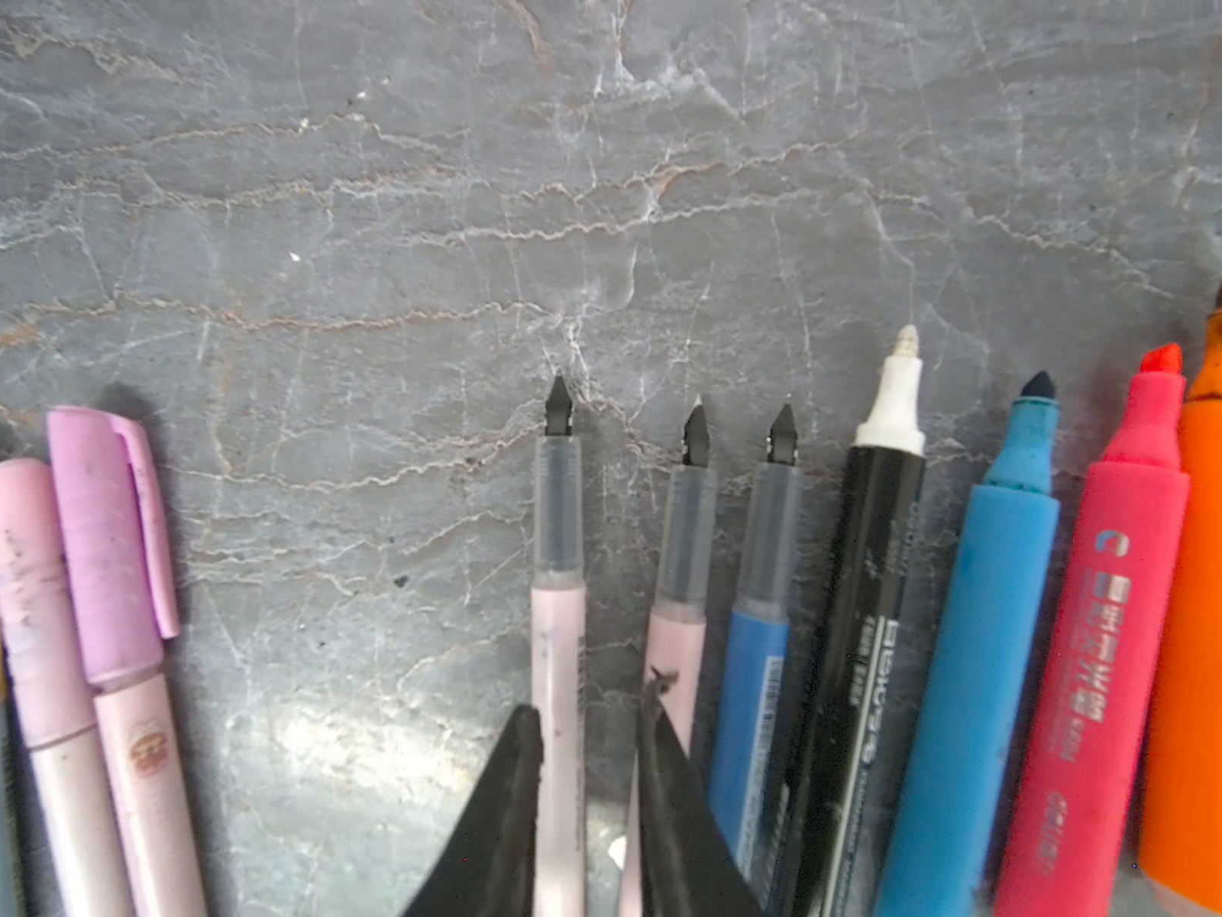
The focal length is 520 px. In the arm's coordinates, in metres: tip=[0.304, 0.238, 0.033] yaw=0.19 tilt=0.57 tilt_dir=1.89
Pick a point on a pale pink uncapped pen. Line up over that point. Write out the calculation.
Pale pink uncapped pen: pixel (559, 604)
Going straight down, the gripper lands at: (585, 700)
Gap right in the picture ≈ -0.005 m
Gap up in the picture ≈ 0.019 m
Picture right, in the arm's axes = (cos(yaw), sin(yaw)) = (cos(0.19), sin(0.19)) = (0.982, 0.189)
Picture up, in the arm's axes = (-sin(yaw), cos(yaw)) = (-0.189, 0.982)
Move = gap right × picture right + gap up × picture up = -0.005 × (0.982, 0.189) + 0.019 × (-0.189, 0.982) = (-0.009, 0.018) m
Target = tip + move = (0.304, 0.238) + (-0.009, 0.018) = (0.295, 0.256) m
Length of the move = √((-0.009)² + 0.018²) = 0.02012 m
Lined up before moving (within 0.02 m)? 0.02012 ≥ 0.02, so no
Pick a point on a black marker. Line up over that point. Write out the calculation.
Black marker: pixel (864, 620)
Going straight down, the gripper lands at: (585, 700)
Gap right in the picture ≈ 0.056 m
Gap up in the picture ≈ 0.018 m
Picture right, in the arm's axes = (cos(yaw), sin(yaw)) = (cos(0.19), sin(0.19)) = (0.982, 0.189)
Picture up, in the arm's axes = (-sin(yaw), cos(yaw)) = (-0.189, 0.982)
Move = gap right × picture right + gap up × picture up = 0.056 × (0.982, 0.189) + 0.018 × (-0.189, 0.982) = (0.052, 0.028) m
Target = tip + move = (0.304, 0.238) + (0.052, 0.028) = (0.356, 0.266) m
Length of the move = √(0.052² + 0.028²) = 0.059 m
Lined up before moving (within 0.02 m)? 0.059 ≥ 0.02, so no
